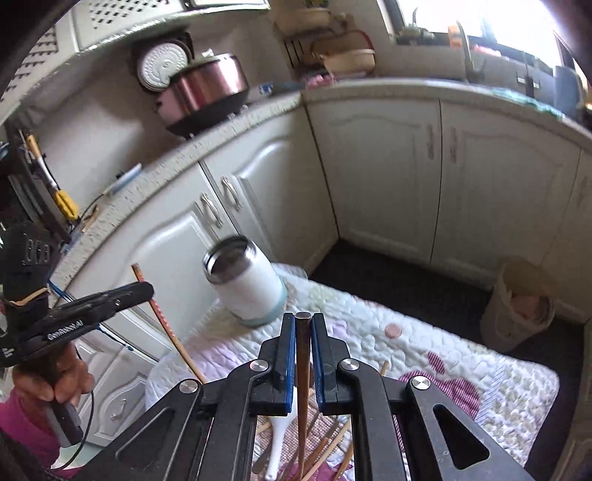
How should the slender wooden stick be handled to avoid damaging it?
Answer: Grip it gently, without bending it
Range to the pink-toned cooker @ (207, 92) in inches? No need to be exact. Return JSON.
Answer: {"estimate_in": 18}
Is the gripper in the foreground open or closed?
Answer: Nearly closed, around a stick
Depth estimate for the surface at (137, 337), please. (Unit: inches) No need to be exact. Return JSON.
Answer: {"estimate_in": 18}
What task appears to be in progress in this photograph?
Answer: Picking up chopsticks and utensils
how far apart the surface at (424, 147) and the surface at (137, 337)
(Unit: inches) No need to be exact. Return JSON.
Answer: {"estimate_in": 38}
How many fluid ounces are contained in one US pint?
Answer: One US pint contains 16 US fluid ounces.
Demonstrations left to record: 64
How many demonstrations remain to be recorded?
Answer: 64 demonstrations
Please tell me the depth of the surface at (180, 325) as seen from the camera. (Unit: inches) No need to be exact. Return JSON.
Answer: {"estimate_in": 22}
